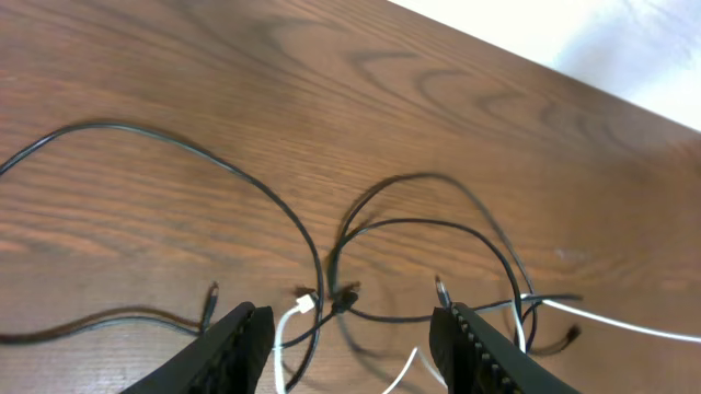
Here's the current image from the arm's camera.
estimated depth of the point at column 124, row 266: 29.8 centimeters
nearer to lens (the point at column 203, row 173 / the point at column 583, row 22): The point at column 203, row 173
camera range gap the point at column 374, row 88 over the point at column 269, row 165: 7.1 centimeters
distance from camera to the point at column 305, row 333: 35.2 centimeters
the point at column 542, row 304 range from camera: 49.9 centimeters
estimated 3D distance, the point at column 583, row 22 to the point at column 305, row 333: 54.0 centimeters
